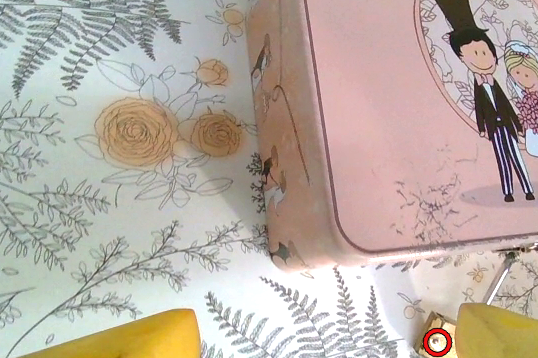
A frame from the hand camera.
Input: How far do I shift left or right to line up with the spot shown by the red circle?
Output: The left/right gap between the gripper fingers and the spot shown by the red circle measures 69 mm to the right.
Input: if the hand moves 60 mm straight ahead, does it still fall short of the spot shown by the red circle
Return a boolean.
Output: true
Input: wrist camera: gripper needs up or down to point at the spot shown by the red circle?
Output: To face the spot shown by the red circle head-on, the arm should shift in its camera frame down.
